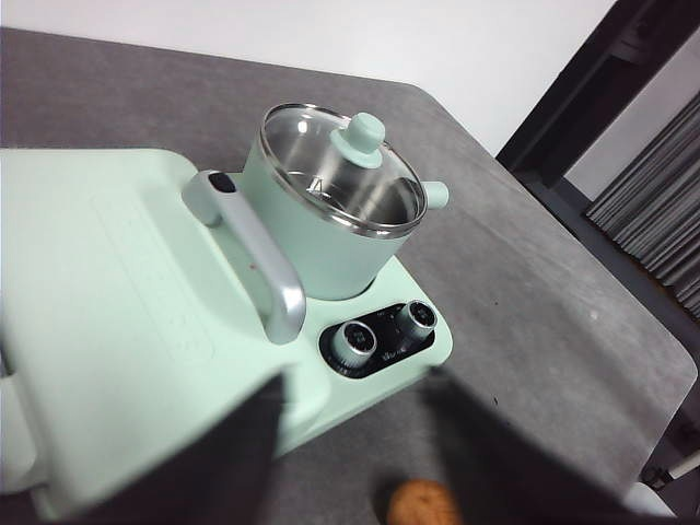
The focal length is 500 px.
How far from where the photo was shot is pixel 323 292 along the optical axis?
42.4cm

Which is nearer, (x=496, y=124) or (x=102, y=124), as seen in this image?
(x=102, y=124)

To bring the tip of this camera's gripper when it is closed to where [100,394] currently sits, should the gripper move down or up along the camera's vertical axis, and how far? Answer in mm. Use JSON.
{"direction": "down", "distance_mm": 38}

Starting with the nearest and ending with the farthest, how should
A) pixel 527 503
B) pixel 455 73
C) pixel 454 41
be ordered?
pixel 527 503 → pixel 454 41 → pixel 455 73

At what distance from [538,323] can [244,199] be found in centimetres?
48.1

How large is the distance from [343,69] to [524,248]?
476 millimetres

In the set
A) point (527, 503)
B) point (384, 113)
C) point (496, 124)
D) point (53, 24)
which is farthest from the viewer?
point (496, 124)

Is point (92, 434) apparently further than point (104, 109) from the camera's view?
No

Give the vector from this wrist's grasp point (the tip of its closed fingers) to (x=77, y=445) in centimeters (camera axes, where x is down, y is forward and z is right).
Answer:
(5.8, 11.5, -13.5)

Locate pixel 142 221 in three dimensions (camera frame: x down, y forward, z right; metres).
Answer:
(-0.029, 0.349, -0.151)

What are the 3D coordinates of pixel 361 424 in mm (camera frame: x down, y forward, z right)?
(140, 430, 3)

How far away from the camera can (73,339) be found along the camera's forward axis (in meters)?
0.270

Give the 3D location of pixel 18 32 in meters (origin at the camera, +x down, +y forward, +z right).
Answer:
(-0.266, 0.570, -0.392)

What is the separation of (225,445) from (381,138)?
34.7 cm

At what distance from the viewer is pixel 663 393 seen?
0.713 metres

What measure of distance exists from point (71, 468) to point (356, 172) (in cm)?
27.5

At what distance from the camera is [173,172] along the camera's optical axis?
1.314 feet

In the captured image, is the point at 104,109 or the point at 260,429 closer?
the point at 260,429

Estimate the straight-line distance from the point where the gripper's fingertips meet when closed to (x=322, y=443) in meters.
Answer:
0.302

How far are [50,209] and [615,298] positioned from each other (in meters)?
0.837

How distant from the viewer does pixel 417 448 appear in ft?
1.448

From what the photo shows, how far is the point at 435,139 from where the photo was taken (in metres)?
0.960

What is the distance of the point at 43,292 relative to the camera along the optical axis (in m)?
0.280

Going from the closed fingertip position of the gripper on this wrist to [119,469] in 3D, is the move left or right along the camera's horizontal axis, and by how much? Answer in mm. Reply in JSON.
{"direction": "left", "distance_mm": 116}

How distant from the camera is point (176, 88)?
0.647m

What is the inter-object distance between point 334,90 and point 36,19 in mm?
454

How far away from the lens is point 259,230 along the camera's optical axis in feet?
1.122
